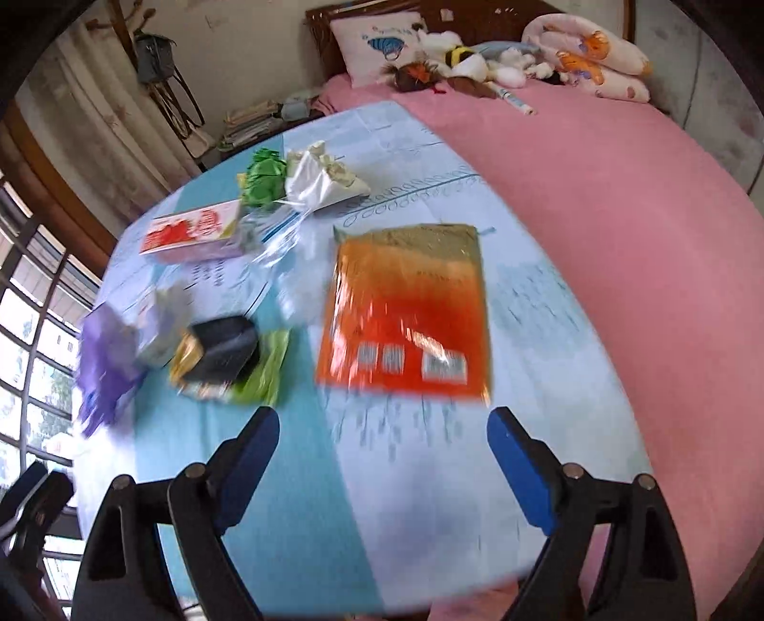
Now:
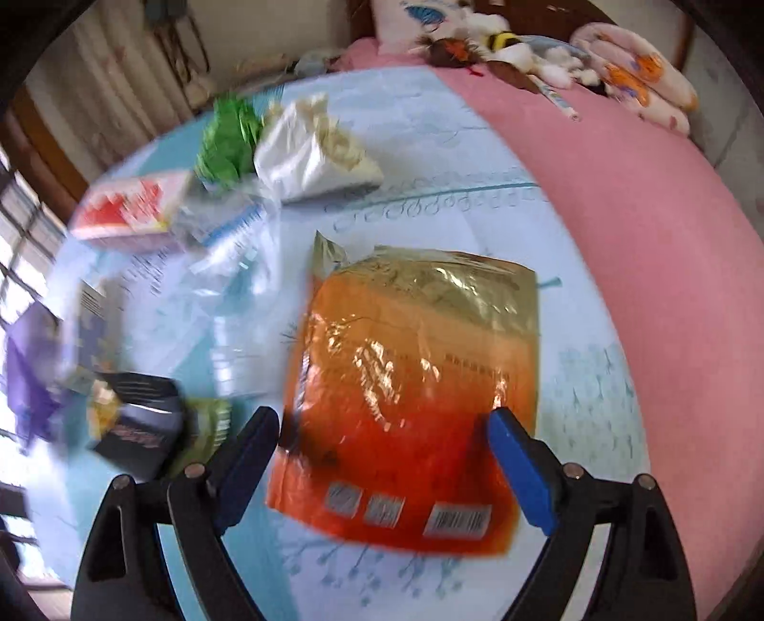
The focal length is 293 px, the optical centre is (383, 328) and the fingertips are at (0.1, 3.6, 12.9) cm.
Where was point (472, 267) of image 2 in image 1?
[431, 230]
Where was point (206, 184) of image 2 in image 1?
[249, 208]
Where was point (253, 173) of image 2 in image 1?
[284, 197]
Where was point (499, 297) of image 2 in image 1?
[451, 243]
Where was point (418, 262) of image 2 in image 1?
[397, 232]
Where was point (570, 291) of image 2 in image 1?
[504, 234]
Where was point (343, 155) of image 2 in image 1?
[342, 178]
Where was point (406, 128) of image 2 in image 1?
[382, 154]
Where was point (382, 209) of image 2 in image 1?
[372, 209]
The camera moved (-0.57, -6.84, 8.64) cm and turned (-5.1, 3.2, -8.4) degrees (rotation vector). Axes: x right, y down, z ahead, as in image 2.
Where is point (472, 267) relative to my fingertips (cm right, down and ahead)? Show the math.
Same point in image 1: (431, 230)
Lens distortion: too large to triangulate
Estimated depth ≈ 14.2 cm
Right of the camera ≈ 4.5 cm
Down from the camera ≈ -3.1 cm
Offset = (right, down, depth) − fingertips = (4.5, -3.1, 14.2) − (0.1, 3.6, 12.9) = (4.4, -6.7, 1.3) cm
Is that point where the fingertips would close? no
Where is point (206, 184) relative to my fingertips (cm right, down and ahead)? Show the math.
Same point in image 1: (249, 208)
Lens distortion: too large to triangulate
Estimated depth ≈ 16.5 cm
Right of the camera ≈ -12.9 cm
Down from the camera ≈ -10.5 cm
Offset = (right, down, depth) − fingertips = (-12.9, -10.5, 16.5) − (0.1, 3.6, 12.9) = (-13.0, -14.1, 3.6) cm
Is that point where the fingertips would close? no
